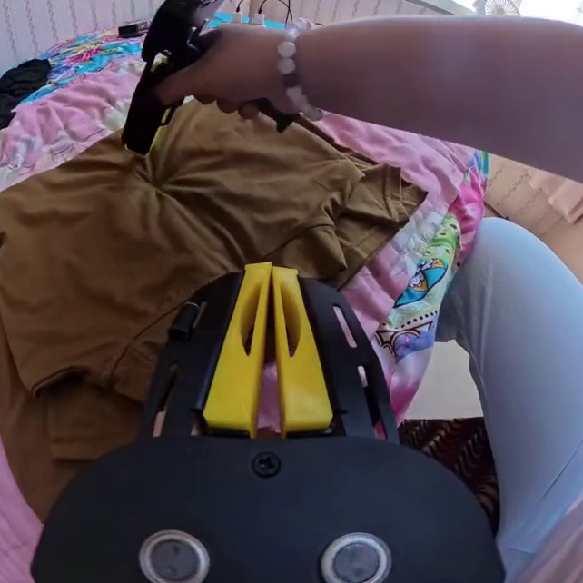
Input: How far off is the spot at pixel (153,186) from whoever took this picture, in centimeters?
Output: about 20.2 centimeters
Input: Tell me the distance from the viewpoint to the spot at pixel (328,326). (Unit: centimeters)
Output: about 9.0 centimeters
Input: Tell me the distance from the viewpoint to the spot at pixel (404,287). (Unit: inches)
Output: about 8.4 inches
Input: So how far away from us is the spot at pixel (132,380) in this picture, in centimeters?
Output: about 13.4 centimeters
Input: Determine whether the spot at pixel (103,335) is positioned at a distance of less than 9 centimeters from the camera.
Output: no
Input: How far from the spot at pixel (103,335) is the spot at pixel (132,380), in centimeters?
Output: about 3.7 centimeters
